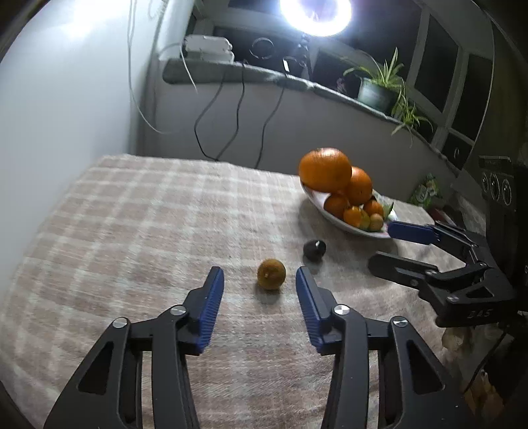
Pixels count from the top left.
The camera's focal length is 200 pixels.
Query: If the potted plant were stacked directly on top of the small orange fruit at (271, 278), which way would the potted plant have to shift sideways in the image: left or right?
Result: Left.
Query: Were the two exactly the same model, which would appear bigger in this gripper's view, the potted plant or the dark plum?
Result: The dark plum.
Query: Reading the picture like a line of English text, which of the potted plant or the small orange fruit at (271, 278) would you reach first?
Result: The small orange fruit.
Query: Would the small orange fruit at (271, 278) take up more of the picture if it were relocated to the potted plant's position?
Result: No.
